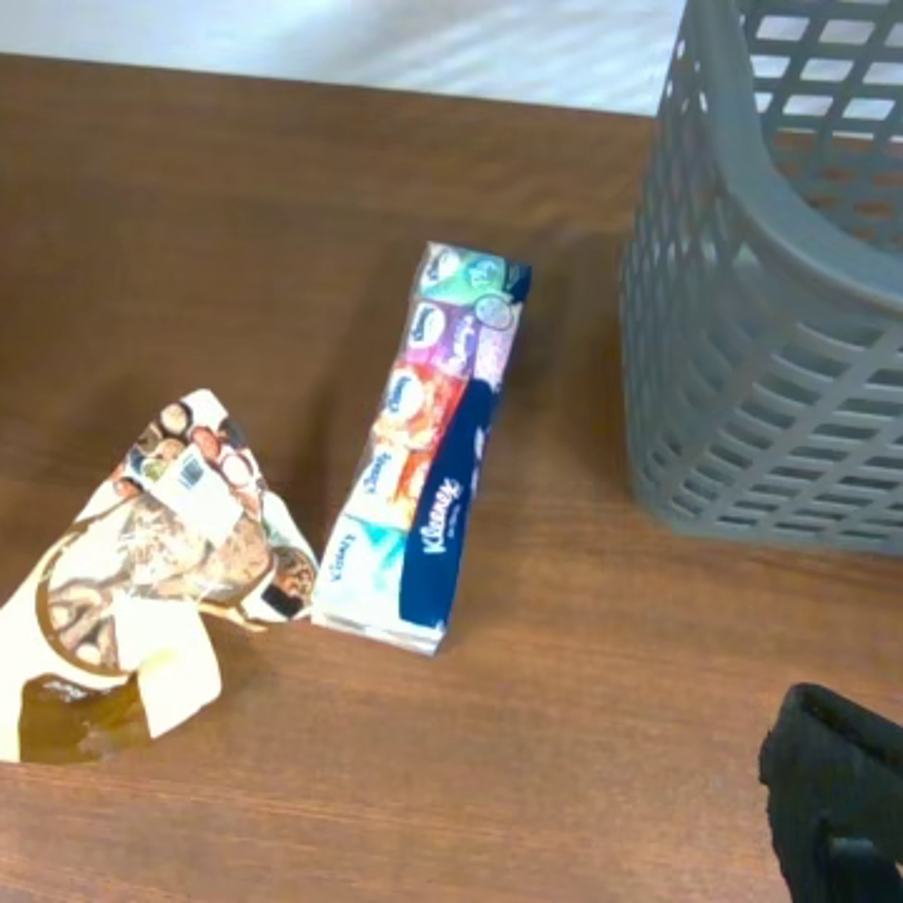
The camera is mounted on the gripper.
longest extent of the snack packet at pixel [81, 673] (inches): 7.6
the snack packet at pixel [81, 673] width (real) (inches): 4.6
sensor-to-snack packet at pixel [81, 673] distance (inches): 16.7
